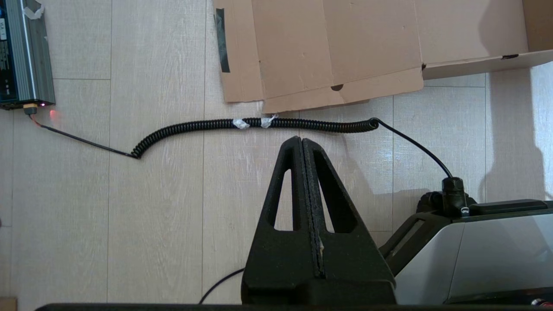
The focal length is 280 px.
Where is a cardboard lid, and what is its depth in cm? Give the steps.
Pixel: (313, 58)
Endpoints: (227, 56), (421, 56)
Size in the image = 421 - 227 = 194 px
Physical size ≈ 37.9 cm
Distance from the camera = focal length * physical size / size in the image = 280 * 37.9 / 194 = 54.7 cm
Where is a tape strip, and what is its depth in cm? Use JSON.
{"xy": [240, 124], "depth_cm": 58.9}
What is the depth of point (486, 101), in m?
0.610
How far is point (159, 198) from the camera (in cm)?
60.8
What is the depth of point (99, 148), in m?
0.606
